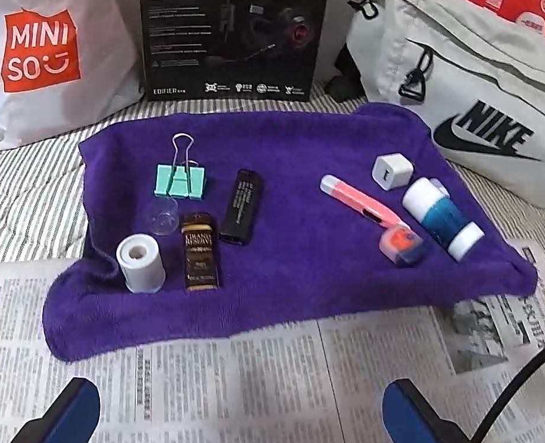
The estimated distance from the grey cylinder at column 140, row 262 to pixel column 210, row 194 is 11.0 centimetres.
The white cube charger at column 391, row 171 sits 32.9 centimetres from the camera.
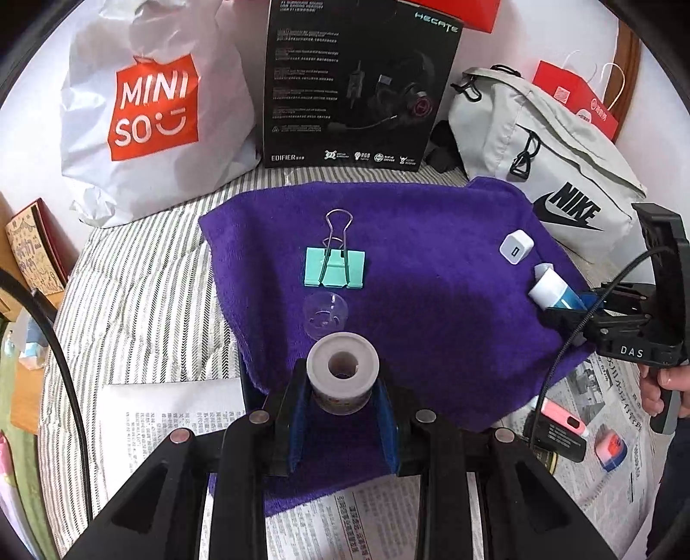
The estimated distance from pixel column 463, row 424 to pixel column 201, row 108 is 30.0 centimetres.
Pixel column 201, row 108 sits 14.9 centimetres from the camera.
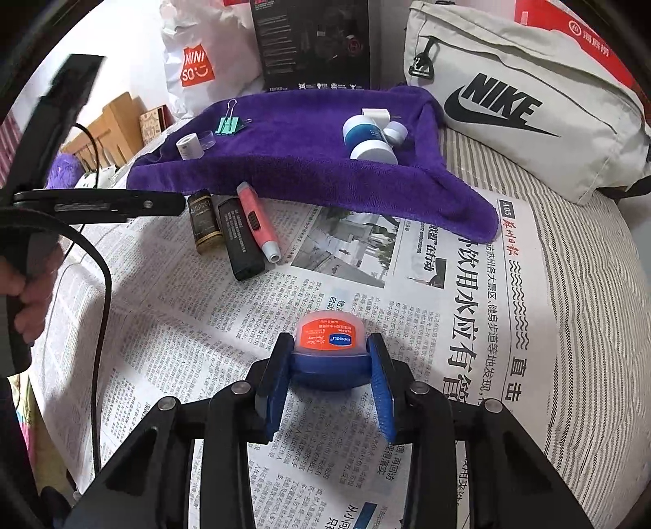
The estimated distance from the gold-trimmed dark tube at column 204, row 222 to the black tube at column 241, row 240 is 4.6 centimetres.
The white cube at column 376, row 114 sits 22.5 centimetres from the camera.
